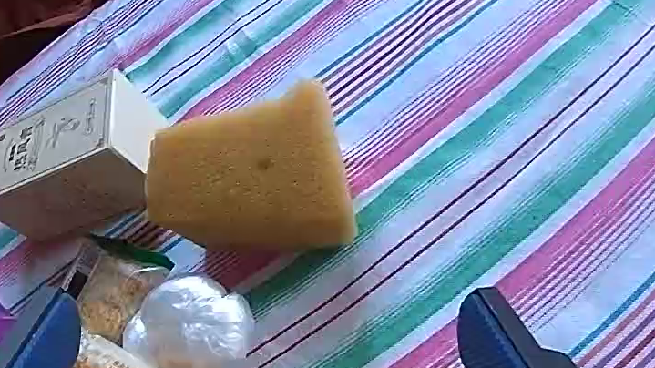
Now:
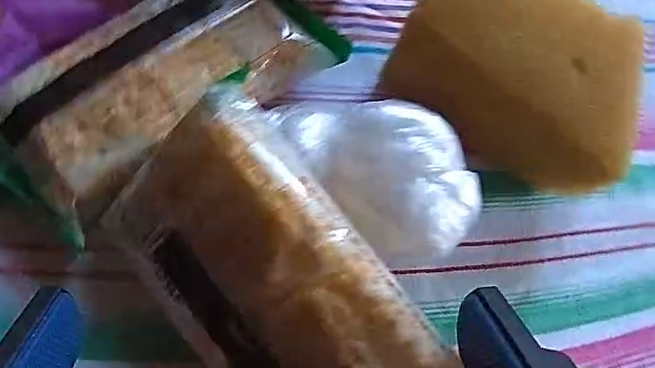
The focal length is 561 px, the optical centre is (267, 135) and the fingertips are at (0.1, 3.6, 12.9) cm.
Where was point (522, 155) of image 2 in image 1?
[289, 243]
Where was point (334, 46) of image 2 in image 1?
[155, 254]
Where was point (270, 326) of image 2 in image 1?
out of view
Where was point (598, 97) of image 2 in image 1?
[293, 174]
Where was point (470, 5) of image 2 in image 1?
[170, 188]
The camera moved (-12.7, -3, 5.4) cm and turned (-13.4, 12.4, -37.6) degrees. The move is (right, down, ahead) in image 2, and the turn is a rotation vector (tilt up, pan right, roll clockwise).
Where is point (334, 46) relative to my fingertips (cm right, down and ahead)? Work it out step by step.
Same point in image 1: (155, 254)
Lens distortion: small
With the camera's turn undone = (155, 254) rotated by (13.4, -12.4, 37.6) degrees = (19, -6)
Shift in x = 19 − 334 = -315 px
Pixels from centre = 19 − 267 = -248 px
Depth = (focal length × move right − pixels from centre × move ahead) ÷ shift = (561 × (-12.7) − (-248) × 5.4) ÷ (-315) = (-7124.7 − (-1339.2)) ÷ (-315) = -5785.5 ÷ (-315) = 18.4 cm
Right of the camera = (x − centre x) × depth ÷ focal length = (334 − 267) × 18.4 ÷ 561 = 2.2 cm
Down from the camera = (y − centre y) × depth ÷ focal length = (46 − 135) × 18.4 ÷ 561 = -2.9 cm
Offset = (right, down, depth) − fingertips = (2.2, -2.9, 18.4) − (0.1, 3.6, 12.9) = (2.1, -6.5, 5.5) cm
Between the fingers? no
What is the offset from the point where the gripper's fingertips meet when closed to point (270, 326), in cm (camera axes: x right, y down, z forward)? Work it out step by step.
Same point in image 1: out of view, so can't triangulate
Depth ≈ 12.1 cm
Right of the camera ≈ 0.1 cm
Down from the camera ≈ 4.3 cm
Offset = (right, down, depth) − fingertips = (0.1, 4.3, 12.1) − (0.1, 3.6, 12.9) = (0.0, 0.7, -0.8) cm
Between the fingers? yes
